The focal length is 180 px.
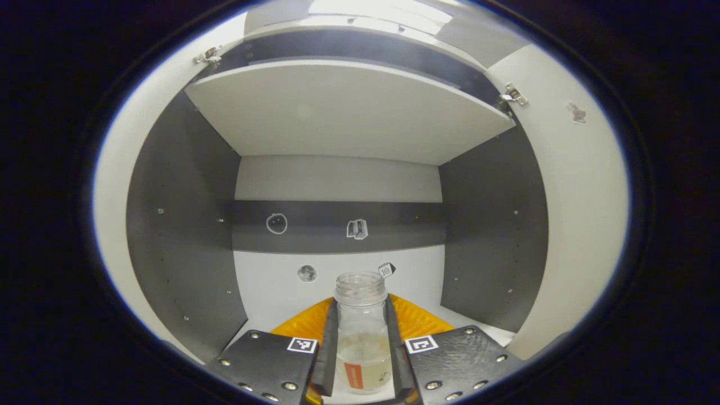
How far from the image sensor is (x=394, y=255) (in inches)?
15.17

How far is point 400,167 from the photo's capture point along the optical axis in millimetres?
426

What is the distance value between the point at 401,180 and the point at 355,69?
0.314 metres

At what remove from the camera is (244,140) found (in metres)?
0.268

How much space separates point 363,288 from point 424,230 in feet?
1.095

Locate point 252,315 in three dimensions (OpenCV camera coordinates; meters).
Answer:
(-0.246, 0.288, 0.283)

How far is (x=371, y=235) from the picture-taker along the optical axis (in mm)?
380

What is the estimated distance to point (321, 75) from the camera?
143 mm

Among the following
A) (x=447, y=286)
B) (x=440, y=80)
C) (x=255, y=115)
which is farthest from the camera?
(x=447, y=286)

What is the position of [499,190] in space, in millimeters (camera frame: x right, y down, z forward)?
(257, -29, 256)

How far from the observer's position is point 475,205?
32.3 cm

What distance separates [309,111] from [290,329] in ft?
0.892

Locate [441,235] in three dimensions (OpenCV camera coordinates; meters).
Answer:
(0.209, 0.088, 0.418)

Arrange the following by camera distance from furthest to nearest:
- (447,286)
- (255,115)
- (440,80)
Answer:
(447,286) → (440,80) → (255,115)

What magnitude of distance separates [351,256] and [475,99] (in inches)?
15.39

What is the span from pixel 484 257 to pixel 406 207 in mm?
219

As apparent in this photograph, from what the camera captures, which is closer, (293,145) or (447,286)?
(293,145)

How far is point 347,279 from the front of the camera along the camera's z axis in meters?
0.126

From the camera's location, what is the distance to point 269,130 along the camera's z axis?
0.819 feet

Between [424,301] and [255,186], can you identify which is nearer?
[255,186]

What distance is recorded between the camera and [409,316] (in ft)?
0.321

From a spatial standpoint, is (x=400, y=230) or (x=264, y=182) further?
(x=400, y=230)

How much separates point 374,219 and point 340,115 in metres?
0.247
